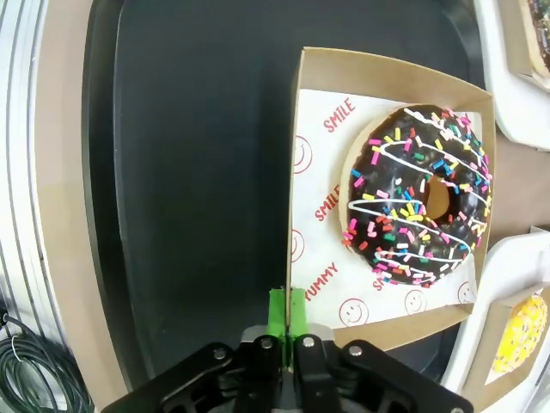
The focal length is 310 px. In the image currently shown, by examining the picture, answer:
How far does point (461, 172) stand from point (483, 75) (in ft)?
0.396

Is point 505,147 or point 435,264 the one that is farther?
point 505,147

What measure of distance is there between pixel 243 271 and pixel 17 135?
0.976ft

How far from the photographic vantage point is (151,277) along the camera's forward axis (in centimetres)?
16.8

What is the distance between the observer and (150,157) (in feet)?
0.511

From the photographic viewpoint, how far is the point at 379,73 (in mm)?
122

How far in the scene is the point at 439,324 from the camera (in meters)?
0.157

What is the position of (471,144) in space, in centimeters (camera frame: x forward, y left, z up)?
(12.2, -9.1, 3.2)

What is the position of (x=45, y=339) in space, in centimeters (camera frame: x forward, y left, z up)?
(29.1, 29.0, -15.9)

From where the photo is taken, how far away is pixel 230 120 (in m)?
0.161

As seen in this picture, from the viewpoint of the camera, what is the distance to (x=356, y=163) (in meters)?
0.123

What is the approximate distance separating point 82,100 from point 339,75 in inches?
5.07

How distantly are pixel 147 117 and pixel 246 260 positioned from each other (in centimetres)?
9.8

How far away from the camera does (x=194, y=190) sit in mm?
164

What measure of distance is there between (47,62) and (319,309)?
8.14 inches

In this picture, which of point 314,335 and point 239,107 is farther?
point 239,107

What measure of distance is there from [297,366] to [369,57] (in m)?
0.118

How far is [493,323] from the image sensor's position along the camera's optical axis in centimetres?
22.9

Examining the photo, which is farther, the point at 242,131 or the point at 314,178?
the point at 242,131

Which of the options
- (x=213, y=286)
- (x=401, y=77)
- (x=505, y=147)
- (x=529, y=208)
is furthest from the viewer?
(x=529, y=208)

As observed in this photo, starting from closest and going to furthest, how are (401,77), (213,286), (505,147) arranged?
(401,77) → (213,286) → (505,147)

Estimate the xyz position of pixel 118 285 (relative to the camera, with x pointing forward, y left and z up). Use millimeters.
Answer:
(160, 91, -41)

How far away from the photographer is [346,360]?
0.296ft
